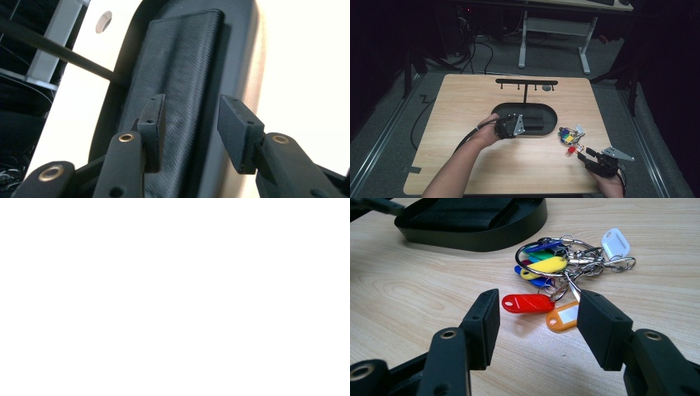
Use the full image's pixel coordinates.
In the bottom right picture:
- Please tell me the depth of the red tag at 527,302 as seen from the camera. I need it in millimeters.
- 154 mm
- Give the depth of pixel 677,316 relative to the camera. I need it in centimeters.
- 13.4 cm
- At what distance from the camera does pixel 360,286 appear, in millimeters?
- 260 mm
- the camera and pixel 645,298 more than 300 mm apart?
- No
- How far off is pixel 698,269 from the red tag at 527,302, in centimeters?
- 15.2 cm
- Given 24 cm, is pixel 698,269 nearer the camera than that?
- Yes
